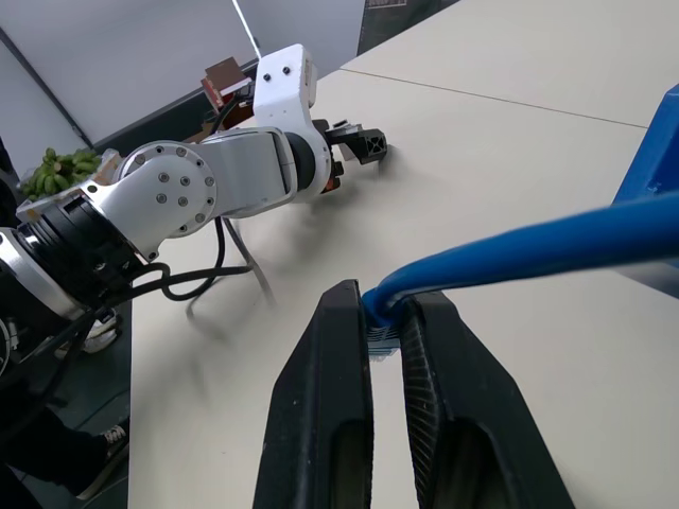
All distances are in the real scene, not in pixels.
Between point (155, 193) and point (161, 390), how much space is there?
0.129 m

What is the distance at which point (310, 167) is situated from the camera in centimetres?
31.2

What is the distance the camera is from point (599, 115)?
30.3 cm

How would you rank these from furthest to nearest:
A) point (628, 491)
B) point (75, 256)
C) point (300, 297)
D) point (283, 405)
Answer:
point (300, 297)
point (75, 256)
point (628, 491)
point (283, 405)

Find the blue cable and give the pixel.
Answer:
(529,249)

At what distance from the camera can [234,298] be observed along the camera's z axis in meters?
0.319

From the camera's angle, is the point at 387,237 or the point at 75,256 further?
the point at 387,237

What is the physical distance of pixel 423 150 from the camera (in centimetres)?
36.9

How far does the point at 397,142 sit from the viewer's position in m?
0.401

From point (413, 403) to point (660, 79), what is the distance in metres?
0.363

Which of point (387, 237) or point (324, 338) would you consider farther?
point (387, 237)

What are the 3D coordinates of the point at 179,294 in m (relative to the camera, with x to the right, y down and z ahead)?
(-0.128, 0.030, 0.345)

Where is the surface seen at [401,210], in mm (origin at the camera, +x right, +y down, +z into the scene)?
(50, -36, 320)

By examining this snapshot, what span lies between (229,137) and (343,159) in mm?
170

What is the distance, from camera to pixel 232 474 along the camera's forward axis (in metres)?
0.209

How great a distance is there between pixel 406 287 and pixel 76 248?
0.705ft

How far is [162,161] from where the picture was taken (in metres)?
0.238

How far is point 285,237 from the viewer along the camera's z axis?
14.07 inches
